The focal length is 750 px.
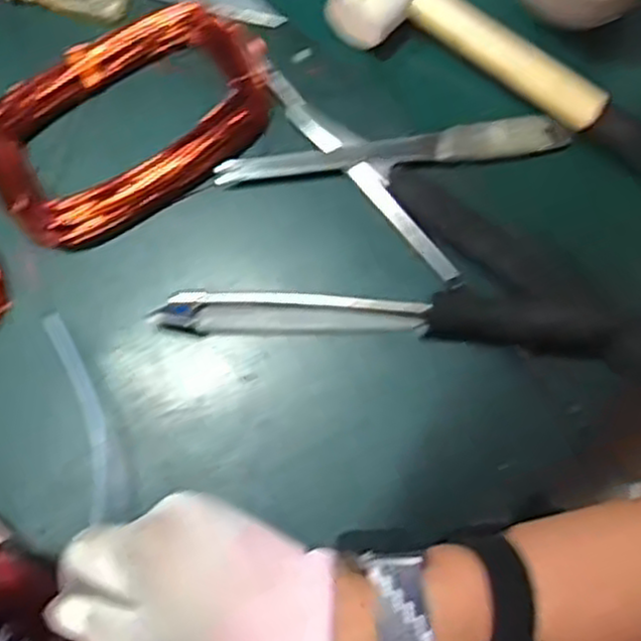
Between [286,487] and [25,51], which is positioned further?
[25,51]

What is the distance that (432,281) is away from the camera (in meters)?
0.455

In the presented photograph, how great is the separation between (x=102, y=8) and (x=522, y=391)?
1.181 feet

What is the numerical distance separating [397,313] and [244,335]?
9.1 cm

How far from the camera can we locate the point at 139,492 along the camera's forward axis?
422 millimetres

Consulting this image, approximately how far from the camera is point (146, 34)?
0.470 meters

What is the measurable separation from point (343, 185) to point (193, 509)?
0.755ft

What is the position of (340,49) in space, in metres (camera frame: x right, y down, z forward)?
(0.013, -0.177, 0.490)

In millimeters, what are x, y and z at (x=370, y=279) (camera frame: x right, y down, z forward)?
(30, -25, 460)

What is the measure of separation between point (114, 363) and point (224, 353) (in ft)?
0.212

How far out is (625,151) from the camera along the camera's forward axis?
464 mm

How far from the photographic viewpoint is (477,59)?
0.475 metres

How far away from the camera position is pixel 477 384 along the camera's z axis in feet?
1.428

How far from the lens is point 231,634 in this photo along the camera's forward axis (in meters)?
0.296

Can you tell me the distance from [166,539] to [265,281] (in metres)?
0.192

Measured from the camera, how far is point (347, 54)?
48.9cm

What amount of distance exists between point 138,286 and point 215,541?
0.192m

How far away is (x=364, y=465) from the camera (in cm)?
43.2

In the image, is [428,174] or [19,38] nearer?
[428,174]

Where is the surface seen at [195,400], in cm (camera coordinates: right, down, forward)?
(-7.3, 4.7, 43.9)

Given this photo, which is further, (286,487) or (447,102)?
(447,102)
